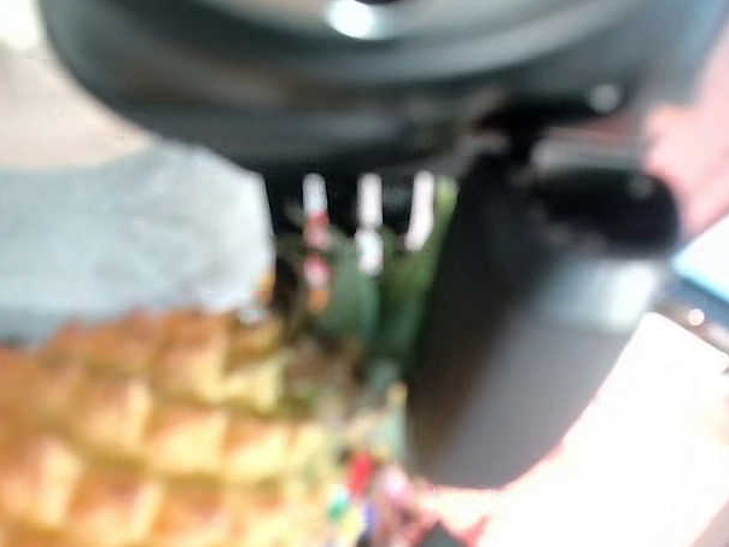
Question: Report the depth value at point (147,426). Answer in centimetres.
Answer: ~7.6cm

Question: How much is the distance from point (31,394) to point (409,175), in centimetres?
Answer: ~8.4cm

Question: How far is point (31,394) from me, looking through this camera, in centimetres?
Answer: ~7.0cm

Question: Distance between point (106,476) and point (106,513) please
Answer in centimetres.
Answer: ~0.7cm

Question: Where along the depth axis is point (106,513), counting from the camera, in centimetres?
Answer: ~6.4cm

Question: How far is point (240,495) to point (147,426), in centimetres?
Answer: ~2.4cm

